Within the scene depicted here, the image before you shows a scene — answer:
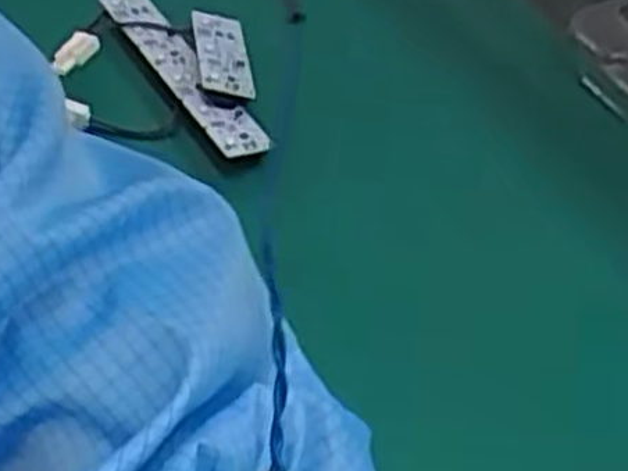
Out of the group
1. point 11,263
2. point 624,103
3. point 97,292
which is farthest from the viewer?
point 624,103

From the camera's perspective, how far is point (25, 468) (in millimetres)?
296

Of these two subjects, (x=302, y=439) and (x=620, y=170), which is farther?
(x=620, y=170)

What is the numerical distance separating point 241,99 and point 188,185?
0.451 feet

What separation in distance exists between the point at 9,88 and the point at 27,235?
0.061 m

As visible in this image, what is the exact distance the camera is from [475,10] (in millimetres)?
535

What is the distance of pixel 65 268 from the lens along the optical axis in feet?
0.987

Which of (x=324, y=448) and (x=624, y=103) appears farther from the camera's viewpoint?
(x=624, y=103)

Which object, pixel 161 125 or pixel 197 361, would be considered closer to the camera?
pixel 197 361

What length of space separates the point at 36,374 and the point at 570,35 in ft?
0.982

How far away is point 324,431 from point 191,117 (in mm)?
188

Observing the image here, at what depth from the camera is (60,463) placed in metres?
0.292

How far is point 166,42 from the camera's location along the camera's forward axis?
48.7 cm

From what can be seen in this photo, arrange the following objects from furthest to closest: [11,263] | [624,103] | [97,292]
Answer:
[624,103] → [97,292] → [11,263]

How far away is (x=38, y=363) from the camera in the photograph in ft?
0.934

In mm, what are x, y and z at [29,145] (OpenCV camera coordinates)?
(-88, -28, 318)

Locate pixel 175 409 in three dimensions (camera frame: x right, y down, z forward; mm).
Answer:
(-36, 46, 272)

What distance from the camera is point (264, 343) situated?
314 millimetres

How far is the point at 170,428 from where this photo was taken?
0.889 ft

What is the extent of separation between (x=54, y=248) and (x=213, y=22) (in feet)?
0.785

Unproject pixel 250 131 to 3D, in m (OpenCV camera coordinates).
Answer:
(-0.027, -0.045, 0.447)

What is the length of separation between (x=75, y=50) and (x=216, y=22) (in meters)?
0.068

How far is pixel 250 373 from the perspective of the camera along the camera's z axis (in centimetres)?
30.5
